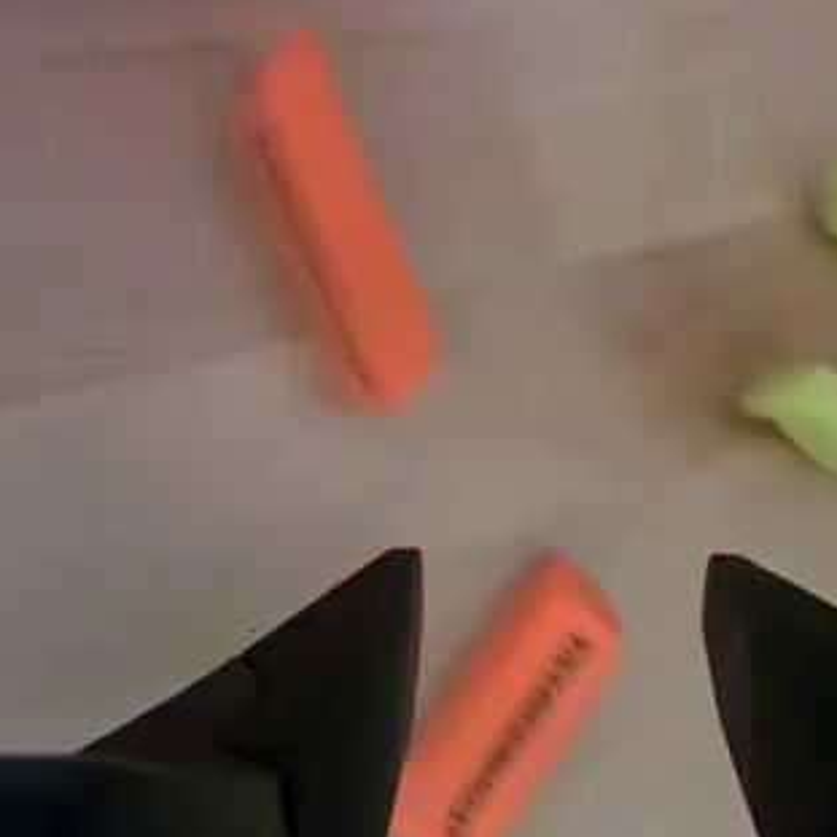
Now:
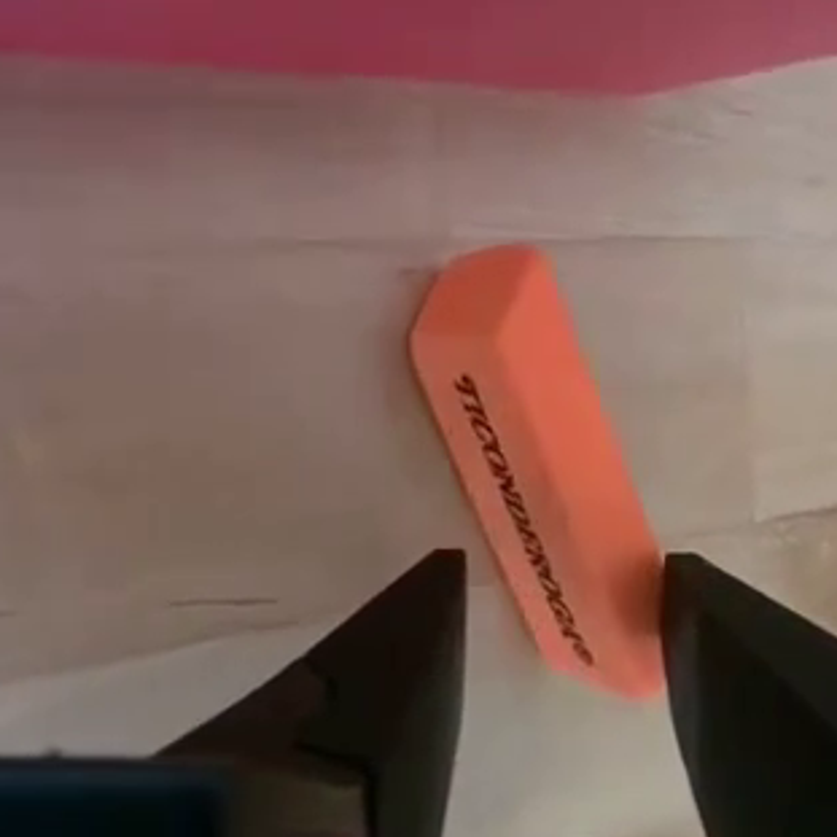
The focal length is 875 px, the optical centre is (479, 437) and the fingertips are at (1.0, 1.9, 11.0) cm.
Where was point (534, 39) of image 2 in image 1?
out of view
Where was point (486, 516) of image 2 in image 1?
[294, 272]
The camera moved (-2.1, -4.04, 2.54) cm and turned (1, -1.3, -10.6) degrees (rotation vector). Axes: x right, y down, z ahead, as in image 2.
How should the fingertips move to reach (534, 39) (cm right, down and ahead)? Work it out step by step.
Match in image 1: out of view, so can't triangulate
Depth: about 9.6 cm
Right of the camera = (x - centre x) * depth / focal length = (534 - 479) * 9.6 / 875 = 0.6 cm
Down from the camera = (y - centre y) * depth / focal length = (39 - 437) * 9.6 / 875 = -4.4 cm
From the fingertips = (right, down, depth) - fingertips = (0.6, -4.4, 9.6) - (1.0, 1.9, 11.0) = (-0.4, -6.3, -1.4) cm
Would closing now pinch that exact spot? no
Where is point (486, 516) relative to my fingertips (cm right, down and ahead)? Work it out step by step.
Match in image 1: (294, 272)
Lens distortion: small
Without the rotation = (294, 272) rotated by (-1, 1.3, 10.6) degrees = (347, 259)
Parallax in y = 259 - 516 = -257 px
Pixels from centre = 259 - 437 = -178 px
Depth = (focal length * move down - pixels from centre * move ahead) / parallax = (875 * (-4.04) - (-178) * 2.54) / (-257) = (-3535 - (-452.12)) / (-257) = -3082.88 / (-257) = 12.0 cm
Right of the camera = (x - centre x) * depth / focal length = (486 - 479) * 12.0 / 875 = 0.1 cm
Down from the camera = (y - centre y) * depth / focal length = (516 - 437) * 12.0 / 875 = 1.1 cm
From the fingertips = (right, down, depth) - fingertips = (0.1, 1.1, 12.0) - (1.0, 1.9, 11.0) = (-0.9, -0.8, 1.0) cm
Would closing now pinch that exact spot? maybe
